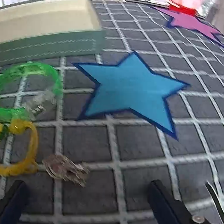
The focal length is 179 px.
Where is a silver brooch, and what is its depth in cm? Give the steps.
Pixel: (67, 168)
Edges: (42, 162), (87, 175)
Size in pixels = √((87 - 42)² + (175 - 162)²) = 47 px
Real size ≈ 3.5 cm
Distance = focal length · real size / size in pixels = 179 · 3.5 / 47 = 13.3 cm
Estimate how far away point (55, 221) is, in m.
0.11
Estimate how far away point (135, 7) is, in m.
0.33
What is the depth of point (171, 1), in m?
1.23
